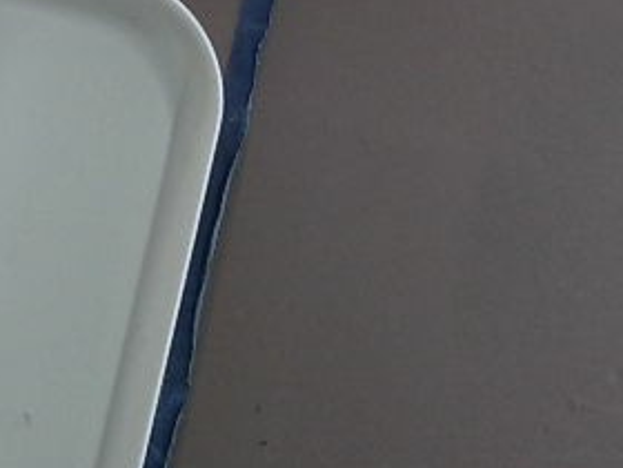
The surface at (x=461, y=261) and the surface at (x=323, y=429) sit about 7 cm from each other.
From the viewpoint of this photo, the surface at (x=310, y=268) is 31 cm away.
From the viewpoint of this photo, the surface at (x=461, y=261) is 32 cm away.
Relative to the camera, the surface at (x=426, y=34) sits at a depth of 31 cm.
The distance from the camera to the surface at (x=363, y=330) is 31 cm.
The distance between the lens and the surface at (x=561, y=74) is 33 cm.
